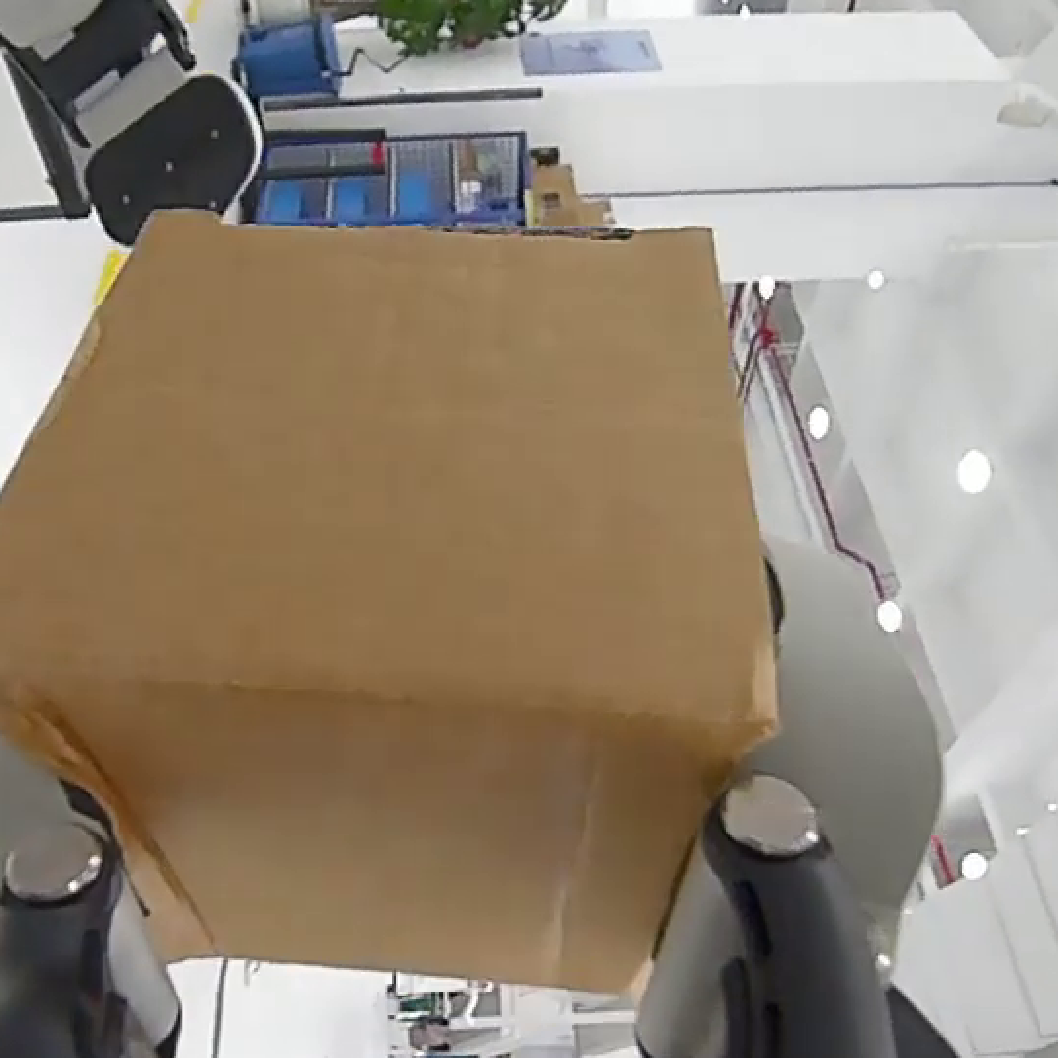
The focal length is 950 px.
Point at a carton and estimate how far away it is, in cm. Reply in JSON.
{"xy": [375, 557], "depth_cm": 9.2}
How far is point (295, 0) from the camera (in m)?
4.884
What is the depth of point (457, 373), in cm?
10.8
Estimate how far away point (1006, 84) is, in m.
4.815
